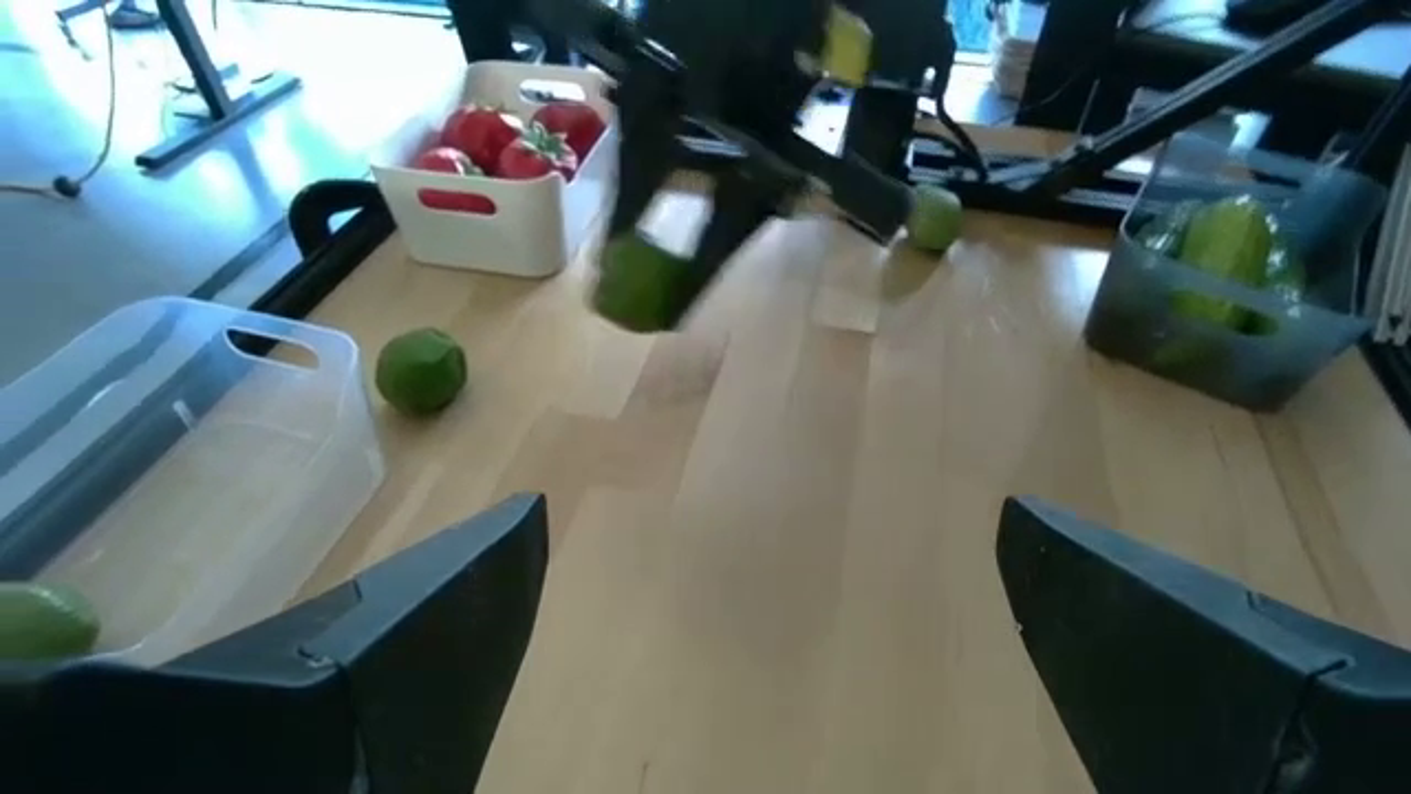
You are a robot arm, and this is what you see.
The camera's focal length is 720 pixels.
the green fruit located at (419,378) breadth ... 5.1 cm.
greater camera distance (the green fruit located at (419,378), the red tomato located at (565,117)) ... The red tomato.
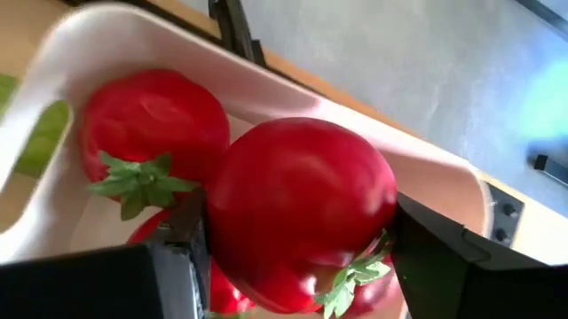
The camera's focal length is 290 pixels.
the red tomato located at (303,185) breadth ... 4.8 cm.
